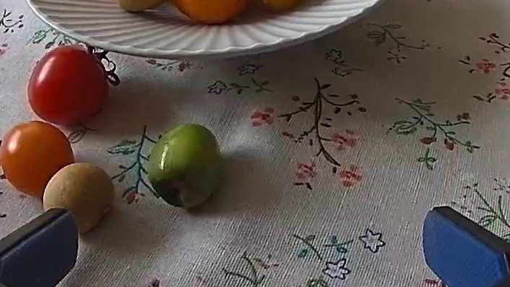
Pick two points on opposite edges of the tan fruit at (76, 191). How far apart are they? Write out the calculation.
Actual size ≈ 2.3 cm
Endpoints: (53, 175), (106, 211)
Size in pixels = sqrt((106 - 53)^2 + (211 - 175)^2) = 64 px
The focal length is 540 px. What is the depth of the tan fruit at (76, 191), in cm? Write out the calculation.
Depth = focal length * actual size / size in pixels = 540 * 2.3 / 64 = 19.4 cm
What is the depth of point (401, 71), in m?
0.249
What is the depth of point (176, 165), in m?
0.185
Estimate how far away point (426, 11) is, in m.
0.287
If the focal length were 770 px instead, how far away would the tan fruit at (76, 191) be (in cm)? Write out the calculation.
Depth = focal length * actual size / size in pixels = 770 * 2.3 / 64 = 27.7 cm
